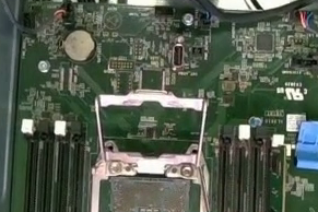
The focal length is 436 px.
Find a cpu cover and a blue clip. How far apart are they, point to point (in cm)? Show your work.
Cpu cover: pixel (151, 121), depth ≈ 28.6 cm
Blue clip: pixel (311, 145), depth ≈ 28.1 cm
Gap in the image plane ≈ 10.5 cm
Depth gap = 28.6 − 28.1 = 0.5 cm
Straight-line distance = √(gap in the image plane² + depth gap²) = √(10.5² + 0.5²) = 10.5 cm
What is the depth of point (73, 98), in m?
0.29
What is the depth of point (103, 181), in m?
0.28
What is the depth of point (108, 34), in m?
0.29
